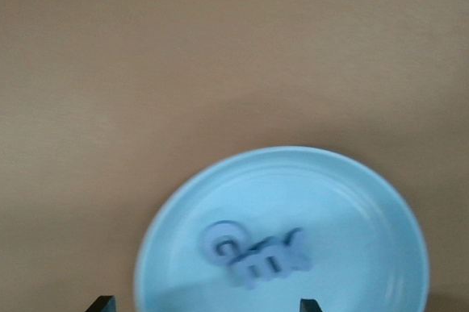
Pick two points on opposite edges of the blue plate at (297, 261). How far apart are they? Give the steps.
Real span ≈ 19.2 cm
Edges: (135, 295), (421, 236)
Span in pixels = √((421 − 135)² + (295 − 236)²) = 292 px
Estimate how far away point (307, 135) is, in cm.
21.7
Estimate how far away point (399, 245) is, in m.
0.214
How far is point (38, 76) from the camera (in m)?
0.206
